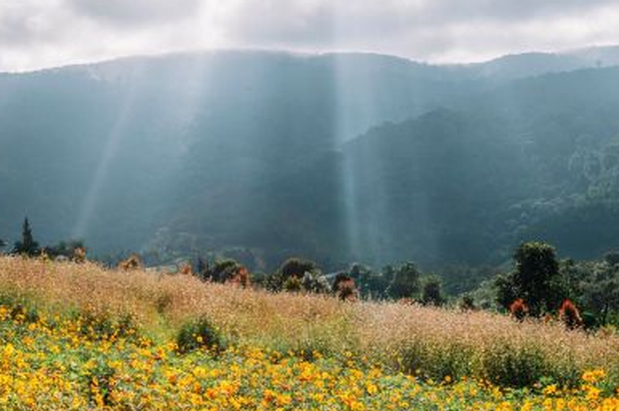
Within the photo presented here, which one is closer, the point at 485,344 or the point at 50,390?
the point at 50,390

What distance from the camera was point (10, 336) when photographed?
27.1 feet

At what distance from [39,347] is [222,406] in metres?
2.99

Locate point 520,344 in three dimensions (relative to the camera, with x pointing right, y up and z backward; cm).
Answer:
(315, -211, -1176)

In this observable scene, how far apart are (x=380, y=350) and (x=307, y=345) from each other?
110 cm

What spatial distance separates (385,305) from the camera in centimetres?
1513

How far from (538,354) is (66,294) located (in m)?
7.19

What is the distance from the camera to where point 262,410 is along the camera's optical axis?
17.3ft

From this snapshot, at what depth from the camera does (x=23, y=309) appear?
10838 millimetres

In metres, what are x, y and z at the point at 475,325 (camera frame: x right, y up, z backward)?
(2.72, -1.99, -12.87)

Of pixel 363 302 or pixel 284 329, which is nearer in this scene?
pixel 284 329

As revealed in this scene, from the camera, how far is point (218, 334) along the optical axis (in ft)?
36.7

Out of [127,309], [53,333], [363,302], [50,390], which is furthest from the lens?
[363,302]

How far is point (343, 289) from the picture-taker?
78.0 ft

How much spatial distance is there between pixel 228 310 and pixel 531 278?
23.2 meters

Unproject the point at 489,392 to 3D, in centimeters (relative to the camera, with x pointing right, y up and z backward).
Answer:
(214, -224, -925)

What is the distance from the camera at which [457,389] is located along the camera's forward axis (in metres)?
8.55

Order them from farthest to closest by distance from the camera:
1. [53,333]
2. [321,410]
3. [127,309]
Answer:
[127,309] → [53,333] → [321,410]

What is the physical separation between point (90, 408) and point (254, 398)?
189cm

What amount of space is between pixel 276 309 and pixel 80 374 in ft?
27.9

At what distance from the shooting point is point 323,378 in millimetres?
6884

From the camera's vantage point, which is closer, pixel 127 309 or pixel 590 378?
pixel 590 378

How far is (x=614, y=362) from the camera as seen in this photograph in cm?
1199
